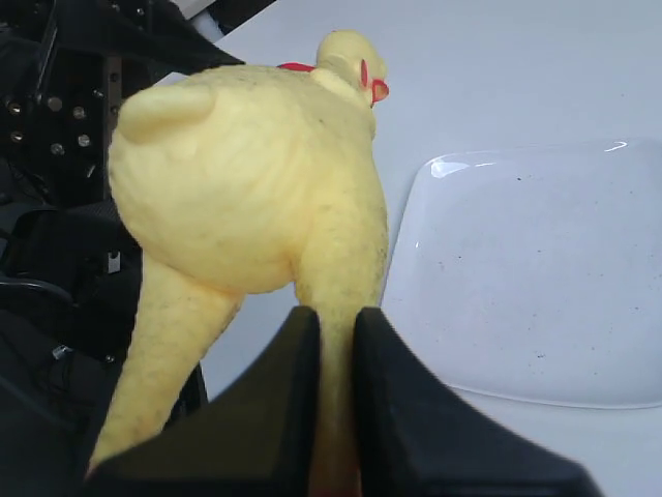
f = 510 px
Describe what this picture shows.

A gripper with dark fingers holds a yellow toy chicken by one leg above a white surface, with a white rounded-corner plate or tray to the right and black mechanical equipment to the left.

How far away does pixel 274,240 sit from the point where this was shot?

0.134 m

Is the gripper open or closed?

The gripper is mostly closed, with its fingers pinching part of a yellow toy.

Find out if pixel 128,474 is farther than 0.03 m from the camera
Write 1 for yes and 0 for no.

1

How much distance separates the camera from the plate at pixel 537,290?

0.425 m

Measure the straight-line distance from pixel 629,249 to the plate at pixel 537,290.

0.078 m

